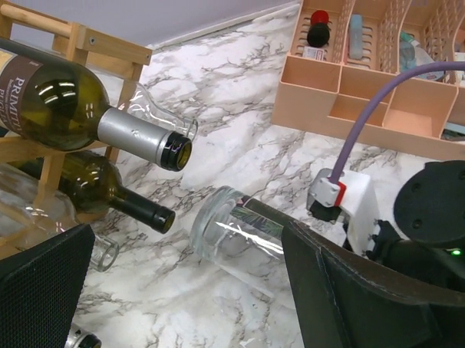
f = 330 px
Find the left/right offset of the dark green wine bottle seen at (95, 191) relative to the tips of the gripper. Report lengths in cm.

left: 11.4 cm

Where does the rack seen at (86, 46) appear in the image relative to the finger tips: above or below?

above

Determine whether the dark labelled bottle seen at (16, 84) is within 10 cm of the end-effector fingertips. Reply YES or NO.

NO

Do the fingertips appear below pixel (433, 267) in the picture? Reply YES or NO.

NO

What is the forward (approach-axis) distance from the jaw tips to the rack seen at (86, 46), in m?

about 0.221 m

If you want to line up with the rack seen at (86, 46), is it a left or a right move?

left

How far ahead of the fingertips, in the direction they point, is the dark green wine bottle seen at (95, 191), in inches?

about 6.3 in

